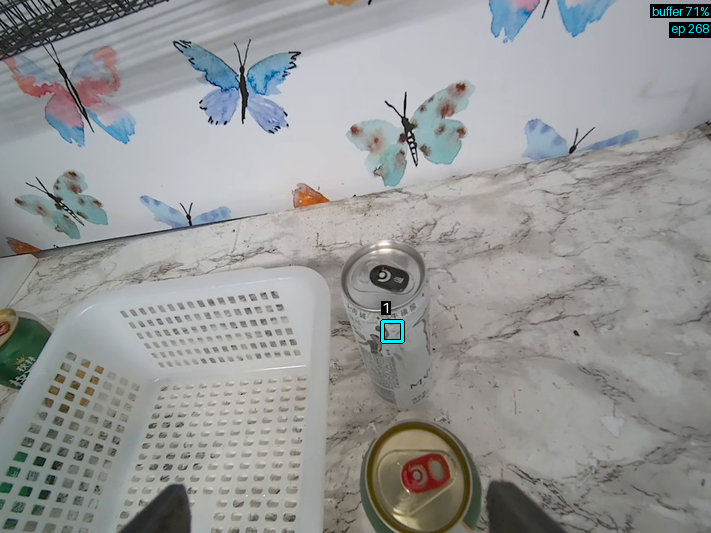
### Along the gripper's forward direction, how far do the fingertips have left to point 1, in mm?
Still 128 mm.

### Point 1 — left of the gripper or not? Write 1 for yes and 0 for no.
0

